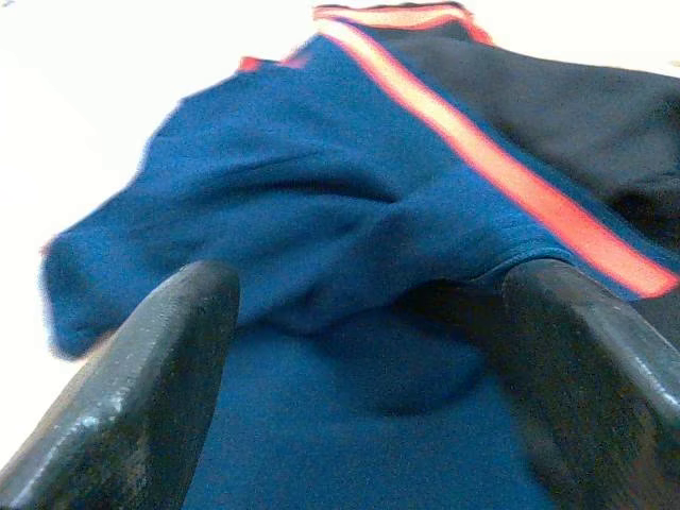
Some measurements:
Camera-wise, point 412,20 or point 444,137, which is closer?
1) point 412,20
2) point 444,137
2
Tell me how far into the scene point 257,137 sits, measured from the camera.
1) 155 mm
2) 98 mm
1
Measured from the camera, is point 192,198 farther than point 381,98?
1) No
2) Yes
1
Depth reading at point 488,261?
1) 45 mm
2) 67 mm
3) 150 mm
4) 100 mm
4
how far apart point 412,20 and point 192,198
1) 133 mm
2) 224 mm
2
